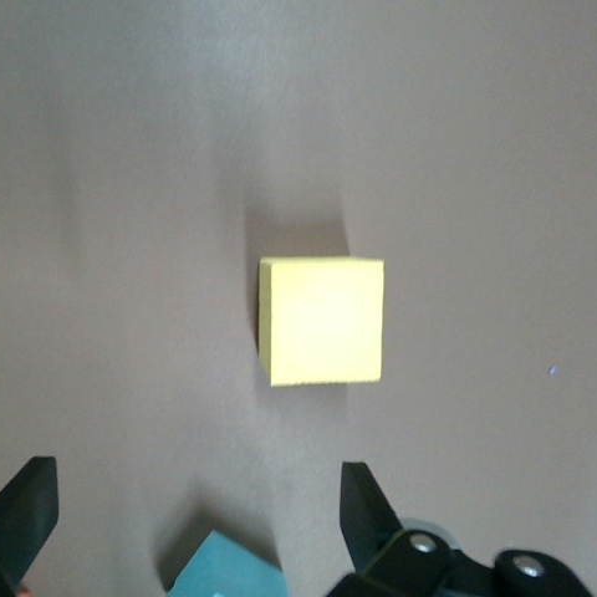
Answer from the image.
**If a tracker's offset is estimated x minus true x (rightward positive), and it put the estimate on the yellow block located at column 321, row 304 when the truth was the light blue block located at column 222, row 569, is the offset negative or positive? Format: JSON**
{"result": "positive"}

**Would sliding the yellow block located at column 321, row 304 a little leftward in the image bring it nearer to the light blue block located at column 222, row 569? Format: JSON**
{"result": "yes"}

**In standard image coordinates, where y grows downward, which of the yellow block located at column 321, row 304 or the light blue block located at column 222, row 569 has the smaller y value? Format: JSON**
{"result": "the yellow block"}

